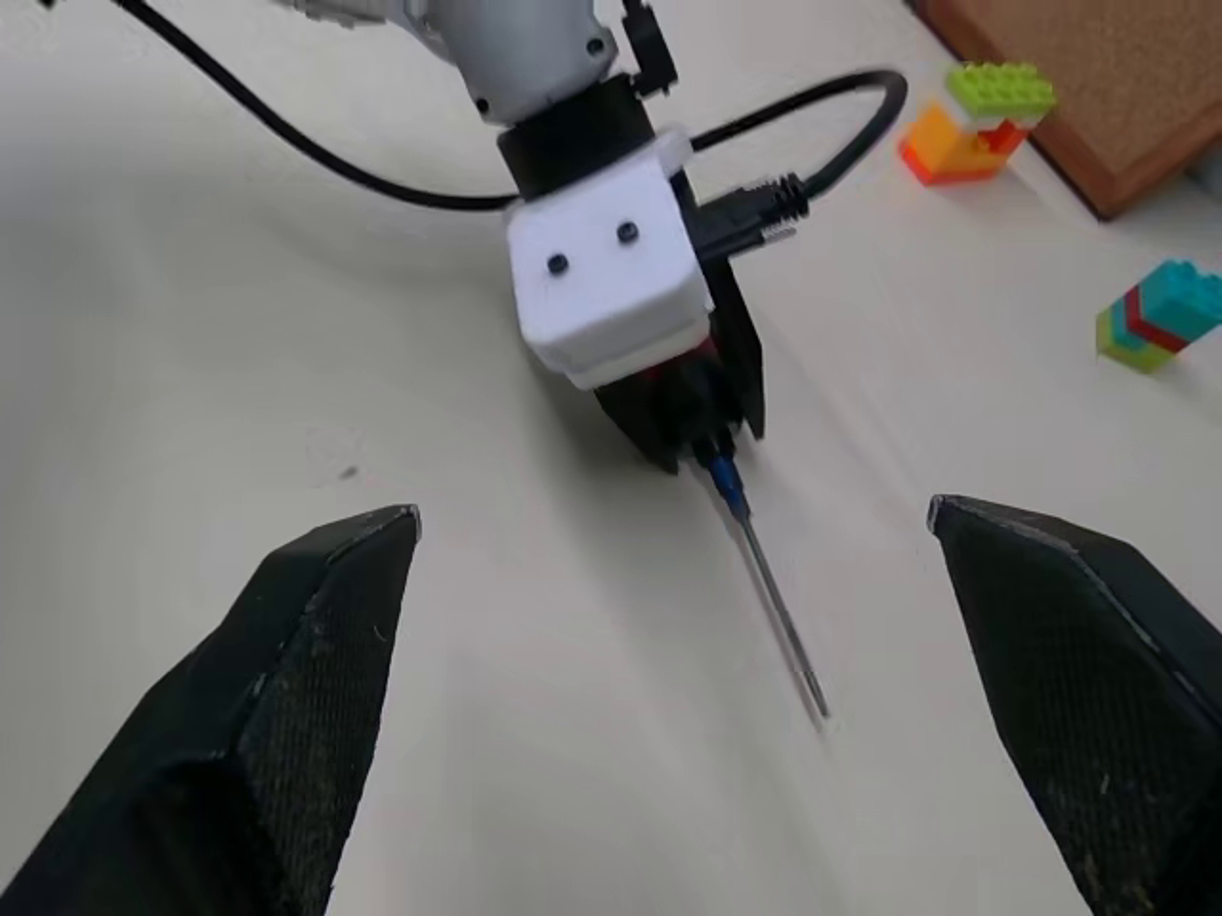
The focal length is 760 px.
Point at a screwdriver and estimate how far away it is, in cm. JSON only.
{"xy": [718, 462], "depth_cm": 28.8}
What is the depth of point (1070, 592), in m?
0.073
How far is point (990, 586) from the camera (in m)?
0.089
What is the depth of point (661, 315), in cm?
19.4
